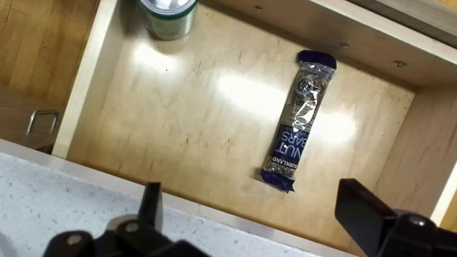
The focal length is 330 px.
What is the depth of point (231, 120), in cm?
37.8
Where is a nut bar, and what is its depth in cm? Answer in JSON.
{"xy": [297, 124], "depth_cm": 36.4}
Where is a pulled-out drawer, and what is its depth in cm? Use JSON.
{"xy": [186, 146], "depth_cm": 37.8}
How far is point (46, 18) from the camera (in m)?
0.998
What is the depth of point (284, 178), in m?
0.379
